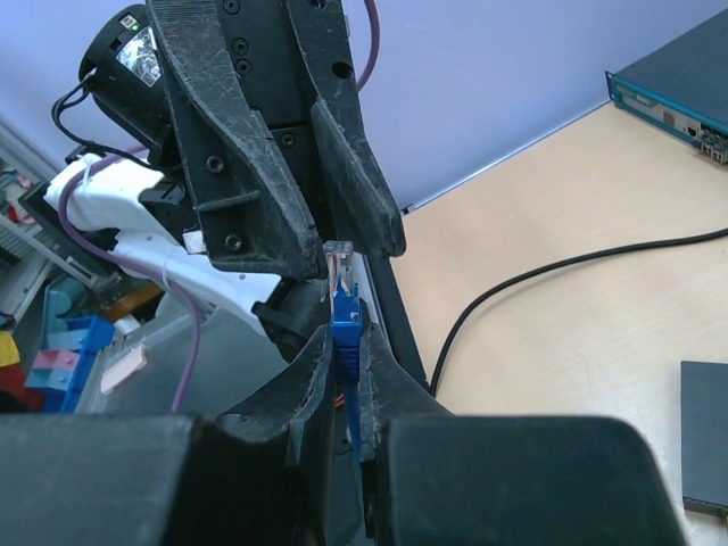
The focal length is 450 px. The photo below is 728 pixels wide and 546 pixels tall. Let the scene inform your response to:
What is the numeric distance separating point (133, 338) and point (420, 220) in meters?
0.564

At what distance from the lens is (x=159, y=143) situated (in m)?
0.265

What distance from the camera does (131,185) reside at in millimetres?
349

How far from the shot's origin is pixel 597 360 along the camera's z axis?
1.261ft

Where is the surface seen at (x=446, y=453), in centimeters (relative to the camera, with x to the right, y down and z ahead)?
(0.6, 1.3, 3.2)

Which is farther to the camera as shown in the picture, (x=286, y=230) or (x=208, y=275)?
(x=208, y=275)

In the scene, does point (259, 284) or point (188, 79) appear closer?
point (188, 79)

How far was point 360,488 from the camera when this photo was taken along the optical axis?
0.052 metres

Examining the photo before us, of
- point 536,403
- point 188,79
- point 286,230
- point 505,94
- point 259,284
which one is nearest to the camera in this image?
point 286,230

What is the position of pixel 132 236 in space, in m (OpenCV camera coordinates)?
(-0.240, -0.041, 0.458)

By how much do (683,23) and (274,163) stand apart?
721 millimetres

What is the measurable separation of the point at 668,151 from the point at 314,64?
0.492m

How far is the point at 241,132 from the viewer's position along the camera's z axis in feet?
0.430

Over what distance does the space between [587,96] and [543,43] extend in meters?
0.110

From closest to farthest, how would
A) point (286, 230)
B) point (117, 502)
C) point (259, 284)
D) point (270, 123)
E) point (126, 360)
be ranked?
point (117, 502), point (286, 230), point (270, 123), point (259, 284), point (126, 360)

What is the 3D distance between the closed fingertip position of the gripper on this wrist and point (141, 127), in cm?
19.6

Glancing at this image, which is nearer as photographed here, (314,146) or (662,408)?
(314,146)

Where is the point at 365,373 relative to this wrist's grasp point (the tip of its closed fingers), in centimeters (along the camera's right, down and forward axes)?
(0.5, 0.2, -5.1)

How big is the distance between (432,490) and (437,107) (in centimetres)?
65.6

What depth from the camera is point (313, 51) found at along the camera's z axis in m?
0.158

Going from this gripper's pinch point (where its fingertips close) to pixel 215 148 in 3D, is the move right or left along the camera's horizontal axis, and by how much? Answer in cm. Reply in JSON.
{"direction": "left", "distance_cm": 5.0}

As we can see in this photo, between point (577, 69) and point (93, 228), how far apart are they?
63.7cm

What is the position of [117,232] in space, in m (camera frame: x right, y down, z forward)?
(-0.255, -0.045, 0.459)

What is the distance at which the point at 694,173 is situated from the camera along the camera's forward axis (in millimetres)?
457

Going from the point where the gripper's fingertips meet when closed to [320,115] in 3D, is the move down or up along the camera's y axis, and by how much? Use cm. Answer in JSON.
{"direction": "up", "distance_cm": 7.3}

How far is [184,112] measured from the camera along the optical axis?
0.159 m

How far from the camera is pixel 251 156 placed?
125mm
